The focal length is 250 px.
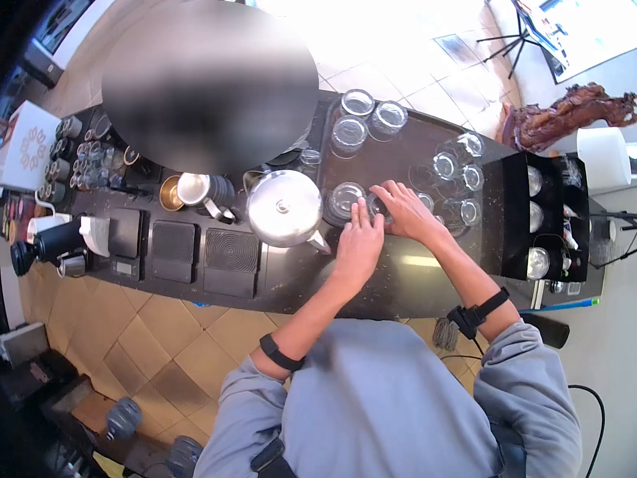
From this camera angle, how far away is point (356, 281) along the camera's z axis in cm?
38.9

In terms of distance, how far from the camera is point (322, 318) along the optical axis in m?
0.382

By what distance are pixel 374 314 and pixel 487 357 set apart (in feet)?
1.137

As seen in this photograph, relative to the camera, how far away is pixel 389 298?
0.632 metres

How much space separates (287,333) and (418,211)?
0.312m

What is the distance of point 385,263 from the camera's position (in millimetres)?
644

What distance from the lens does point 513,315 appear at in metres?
0.304

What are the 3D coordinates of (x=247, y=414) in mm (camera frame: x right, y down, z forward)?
(-107, 242, 268)

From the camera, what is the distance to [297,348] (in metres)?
0.365

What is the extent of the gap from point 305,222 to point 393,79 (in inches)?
67.35

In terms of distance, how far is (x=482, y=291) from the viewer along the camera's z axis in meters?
0.341

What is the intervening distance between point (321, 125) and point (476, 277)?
1.652 ft

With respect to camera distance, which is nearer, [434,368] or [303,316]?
[434,368]

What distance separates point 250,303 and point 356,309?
0.268 metres

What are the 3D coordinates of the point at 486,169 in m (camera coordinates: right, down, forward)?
(0.562, -0.240, 0.666)

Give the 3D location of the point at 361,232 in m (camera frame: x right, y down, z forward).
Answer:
(0.075, -0.011, 0.425)

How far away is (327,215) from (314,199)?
196 mm

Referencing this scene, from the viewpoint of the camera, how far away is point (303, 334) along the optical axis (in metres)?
0.370

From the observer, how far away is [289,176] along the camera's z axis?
37.2 centimetres
